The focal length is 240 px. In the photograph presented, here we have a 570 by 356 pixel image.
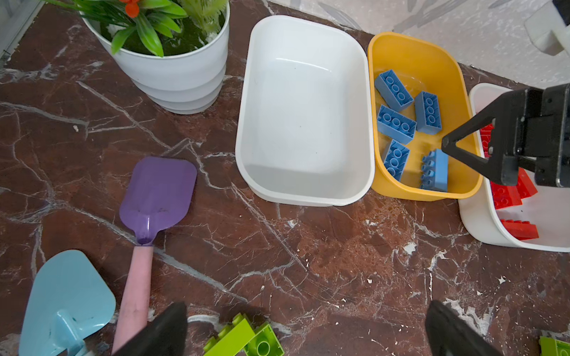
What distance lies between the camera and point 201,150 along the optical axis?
0.325m

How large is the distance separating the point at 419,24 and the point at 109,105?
533 mm

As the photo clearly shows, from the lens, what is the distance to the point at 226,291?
0.278 m

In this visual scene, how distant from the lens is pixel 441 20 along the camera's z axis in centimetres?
43.2

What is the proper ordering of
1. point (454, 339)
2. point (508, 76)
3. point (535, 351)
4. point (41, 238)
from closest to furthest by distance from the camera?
point (454, 339), point (41, 238), point (535, 351), point (508, 76)

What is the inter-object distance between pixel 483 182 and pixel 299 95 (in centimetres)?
28.6

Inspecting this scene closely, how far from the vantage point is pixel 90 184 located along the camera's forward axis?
0.961 feet

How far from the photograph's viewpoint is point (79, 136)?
309 millimetres

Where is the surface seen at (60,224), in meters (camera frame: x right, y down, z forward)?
(-0.236, 0.046, 0.276)

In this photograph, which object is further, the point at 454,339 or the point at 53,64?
the point at 53,64

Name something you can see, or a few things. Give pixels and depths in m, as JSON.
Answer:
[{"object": "purple toy shovel", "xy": [151, 208], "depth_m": 0.269}]

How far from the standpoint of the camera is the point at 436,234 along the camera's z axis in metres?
0.339

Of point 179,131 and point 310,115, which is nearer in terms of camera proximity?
point 179,131

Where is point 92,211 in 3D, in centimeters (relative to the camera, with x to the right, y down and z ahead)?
(-21.0, 3.5, 28.5)

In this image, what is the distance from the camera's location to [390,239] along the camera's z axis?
32.5 centimetres

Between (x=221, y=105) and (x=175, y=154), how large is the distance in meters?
0.091

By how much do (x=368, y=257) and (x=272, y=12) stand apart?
0.407 metres

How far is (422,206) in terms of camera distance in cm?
35.0
